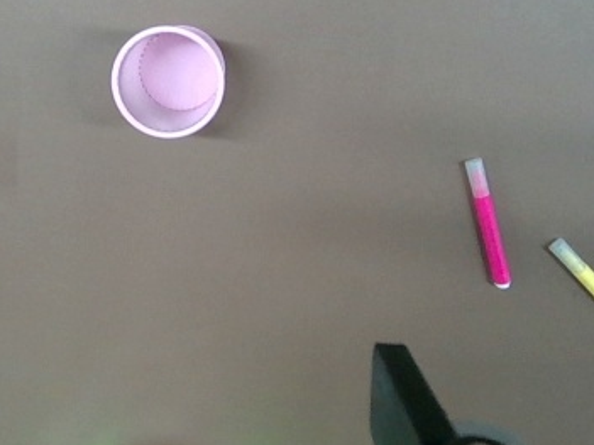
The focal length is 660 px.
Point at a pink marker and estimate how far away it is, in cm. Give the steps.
Position in the image: (476, 171)
Endpoints: (473, 160), (503, 289)
Span in pixels = √((503 − 473)² + (289 − 160)²) = 132 px
Physical span ≈ 13.0 cm
Distance from the camera = focal length × physical span ÷ span in pixels = 660 × 13.0 ÷ 132 = 65.0 cm
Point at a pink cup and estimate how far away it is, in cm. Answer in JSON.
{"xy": [168, 82], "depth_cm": 61.0}
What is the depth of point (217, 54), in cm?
52.8
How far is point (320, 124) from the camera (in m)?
0.619
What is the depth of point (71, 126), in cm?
63.4
